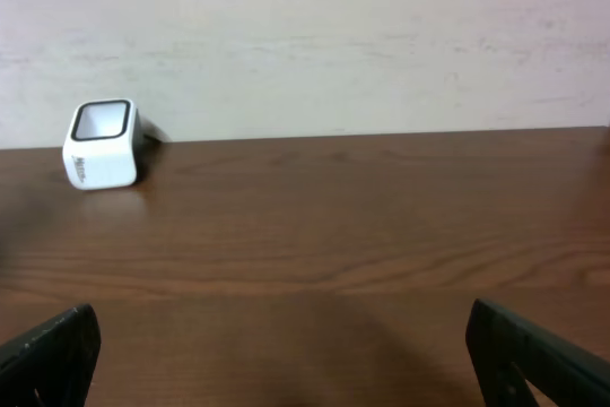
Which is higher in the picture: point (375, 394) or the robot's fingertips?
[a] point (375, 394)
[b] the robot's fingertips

[b]

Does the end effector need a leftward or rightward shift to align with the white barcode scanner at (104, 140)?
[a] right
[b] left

[b]

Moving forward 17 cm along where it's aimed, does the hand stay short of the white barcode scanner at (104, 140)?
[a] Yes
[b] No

[a]

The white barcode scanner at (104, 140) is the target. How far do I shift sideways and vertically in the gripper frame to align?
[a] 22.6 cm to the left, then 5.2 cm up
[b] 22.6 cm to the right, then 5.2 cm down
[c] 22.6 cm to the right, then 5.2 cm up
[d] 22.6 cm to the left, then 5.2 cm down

[d]

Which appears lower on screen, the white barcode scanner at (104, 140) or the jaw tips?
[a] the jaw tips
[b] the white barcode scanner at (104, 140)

[a]

